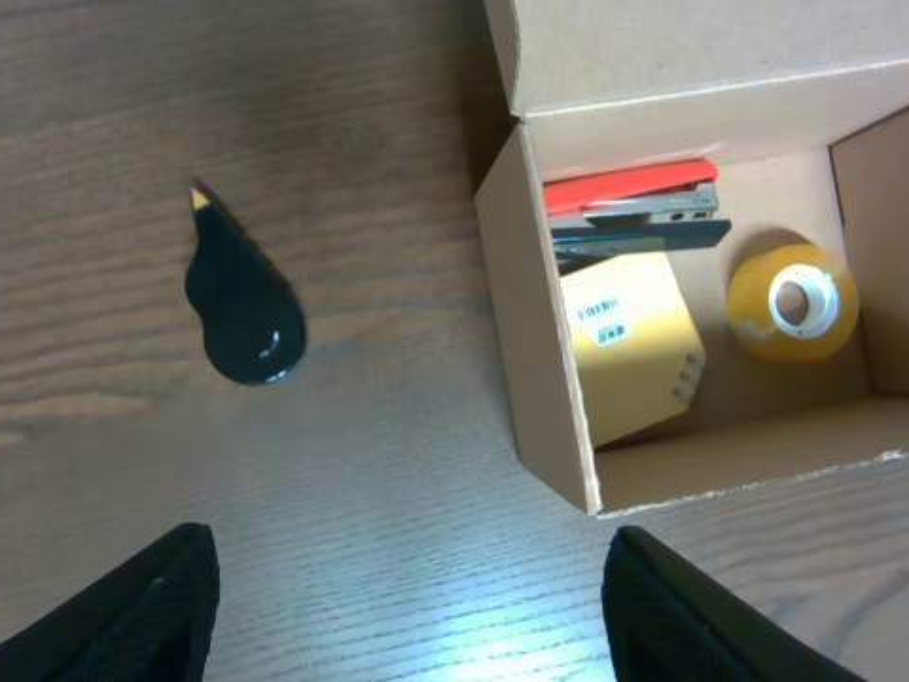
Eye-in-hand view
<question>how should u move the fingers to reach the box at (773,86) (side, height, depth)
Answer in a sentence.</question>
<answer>For the tool tip to get to the box at (773,86), move it 13.1 cm right, 5.9 cm up and 16.5 cm forward.</answer>
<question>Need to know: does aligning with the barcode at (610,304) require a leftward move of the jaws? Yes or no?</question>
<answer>no</answer>
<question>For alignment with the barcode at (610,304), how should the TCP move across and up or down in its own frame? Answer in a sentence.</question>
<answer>To line the gripper up with the barcode at (610,304) in its own frame, it should move 9.7 cm right and 3.9 cm down.</answer>
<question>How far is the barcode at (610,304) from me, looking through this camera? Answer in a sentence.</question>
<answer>The distance from the camera to the barcode at (610,304) is 29.0 cm.</answer>
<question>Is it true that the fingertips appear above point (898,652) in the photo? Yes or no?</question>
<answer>Yes.</answer>
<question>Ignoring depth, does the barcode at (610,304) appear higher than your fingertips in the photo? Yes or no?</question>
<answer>Yes.</answer>
